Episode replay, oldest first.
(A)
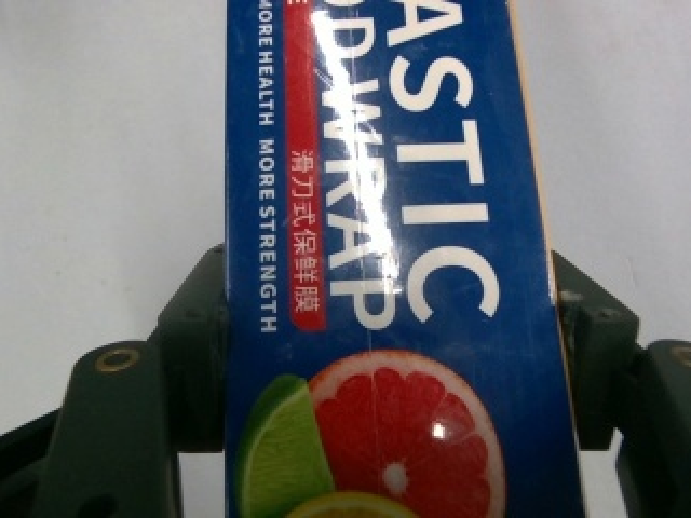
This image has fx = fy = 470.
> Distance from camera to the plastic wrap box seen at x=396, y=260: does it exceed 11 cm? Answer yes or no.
No.
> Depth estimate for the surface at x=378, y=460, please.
6.4 cm.
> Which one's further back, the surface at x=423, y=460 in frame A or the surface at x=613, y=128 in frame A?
The surface at x=613, y=128 in frame A.
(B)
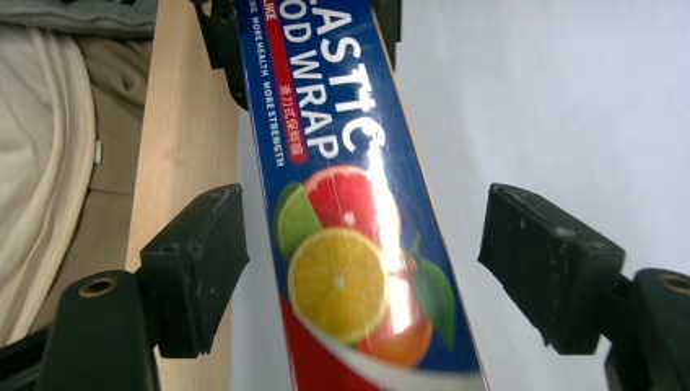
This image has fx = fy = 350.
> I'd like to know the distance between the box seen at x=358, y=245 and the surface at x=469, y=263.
12.6 cm.
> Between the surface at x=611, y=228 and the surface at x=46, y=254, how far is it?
34.0 cm.
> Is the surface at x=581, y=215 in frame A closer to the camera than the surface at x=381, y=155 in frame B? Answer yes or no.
No.
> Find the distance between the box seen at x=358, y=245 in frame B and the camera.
9.8 cm.
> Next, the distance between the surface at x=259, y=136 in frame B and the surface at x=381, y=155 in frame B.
3.8 cm.
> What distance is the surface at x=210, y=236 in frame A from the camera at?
17.4 cm.
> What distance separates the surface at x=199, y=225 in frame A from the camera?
17.6 cm.
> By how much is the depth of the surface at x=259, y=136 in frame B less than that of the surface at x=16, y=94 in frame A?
9.0 cm.
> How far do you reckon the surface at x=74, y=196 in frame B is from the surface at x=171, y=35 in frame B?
14.1 cm.
